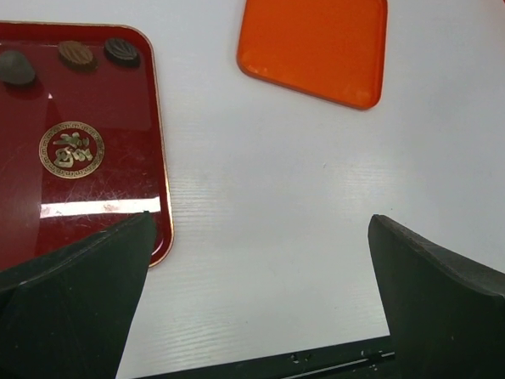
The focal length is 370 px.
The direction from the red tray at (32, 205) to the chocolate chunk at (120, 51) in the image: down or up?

up

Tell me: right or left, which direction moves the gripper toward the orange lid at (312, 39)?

right

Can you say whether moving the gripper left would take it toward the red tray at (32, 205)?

Yes.

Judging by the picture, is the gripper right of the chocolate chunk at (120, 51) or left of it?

right

